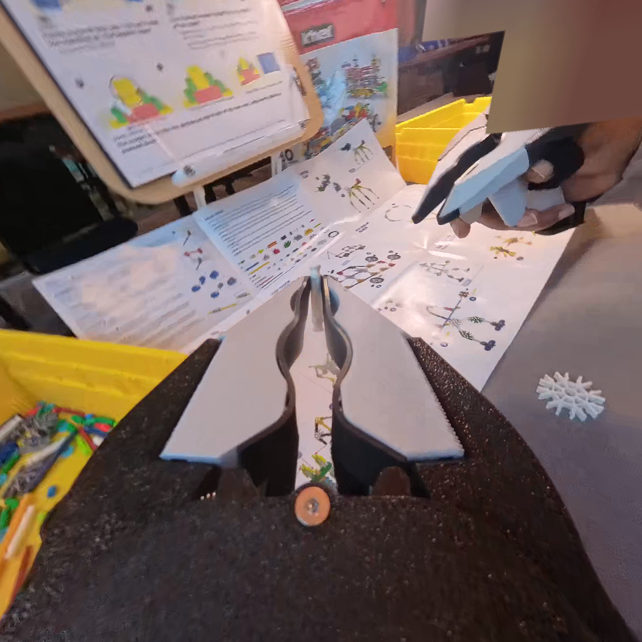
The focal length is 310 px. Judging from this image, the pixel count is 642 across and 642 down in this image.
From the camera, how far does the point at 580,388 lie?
22.4 centimetres

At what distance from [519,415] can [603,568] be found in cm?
8.6

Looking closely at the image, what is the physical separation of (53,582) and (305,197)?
0.517 meters

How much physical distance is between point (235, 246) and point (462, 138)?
0.300 meters

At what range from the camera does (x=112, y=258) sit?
35.6cm

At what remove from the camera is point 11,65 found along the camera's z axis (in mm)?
2289

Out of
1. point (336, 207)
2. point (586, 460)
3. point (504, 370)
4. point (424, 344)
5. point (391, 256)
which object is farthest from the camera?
point (336, 207)

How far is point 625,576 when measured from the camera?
0.153 meters

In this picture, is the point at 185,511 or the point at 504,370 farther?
the point at 504,370

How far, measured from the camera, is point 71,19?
0.293 m

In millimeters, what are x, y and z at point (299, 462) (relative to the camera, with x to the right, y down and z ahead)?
(-16, 105, 231)

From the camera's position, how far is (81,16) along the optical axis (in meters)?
0.298

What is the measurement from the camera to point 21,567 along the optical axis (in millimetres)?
213

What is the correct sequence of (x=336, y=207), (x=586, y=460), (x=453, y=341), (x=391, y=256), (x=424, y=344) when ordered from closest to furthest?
(x=424, y=344) < (x=586, y=460) < (x=453, y=341) < (x=391, y=256) < (x=336, y=207)

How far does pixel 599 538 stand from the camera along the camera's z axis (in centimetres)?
16.5

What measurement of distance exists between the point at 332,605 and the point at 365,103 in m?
0.649

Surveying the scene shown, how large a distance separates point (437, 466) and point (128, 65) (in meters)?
0.462

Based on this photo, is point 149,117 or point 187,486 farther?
point 149,117

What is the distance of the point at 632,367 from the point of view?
0.230m

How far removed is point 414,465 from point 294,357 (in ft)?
0.174

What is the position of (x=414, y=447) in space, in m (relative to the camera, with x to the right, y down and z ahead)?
(0.020, 0.027, 0.067)

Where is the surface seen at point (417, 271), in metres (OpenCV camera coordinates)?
(0.121, -0.063, 0.381)

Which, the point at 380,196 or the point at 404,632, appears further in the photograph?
the point at 380,196
